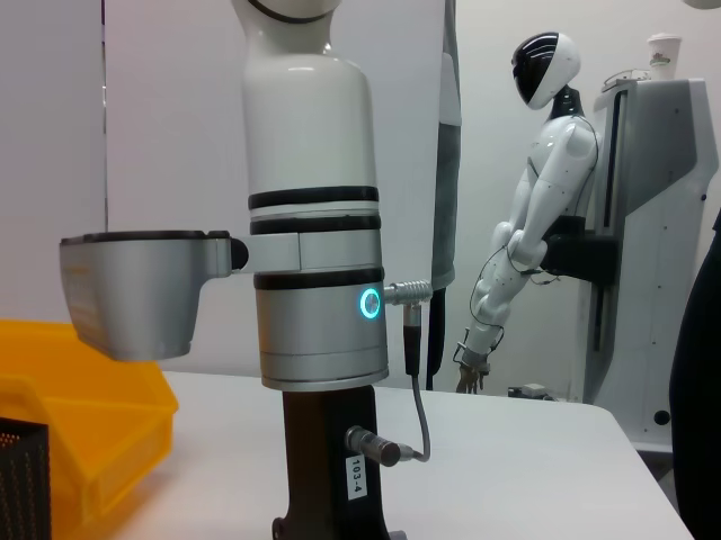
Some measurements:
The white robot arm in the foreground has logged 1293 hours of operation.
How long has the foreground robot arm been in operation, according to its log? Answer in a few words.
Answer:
1293 hours
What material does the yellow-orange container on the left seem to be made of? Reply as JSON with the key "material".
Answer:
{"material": "plastic"}
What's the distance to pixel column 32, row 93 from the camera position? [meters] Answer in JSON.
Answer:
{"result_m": 0.811}
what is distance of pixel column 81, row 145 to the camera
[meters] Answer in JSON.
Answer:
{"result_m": 0.811}
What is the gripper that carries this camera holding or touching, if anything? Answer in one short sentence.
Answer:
It can't be seen holding or touching anything.
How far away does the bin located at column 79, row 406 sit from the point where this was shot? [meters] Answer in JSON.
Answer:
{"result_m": 0.542}
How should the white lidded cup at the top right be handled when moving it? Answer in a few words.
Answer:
Gently, keeping it upright
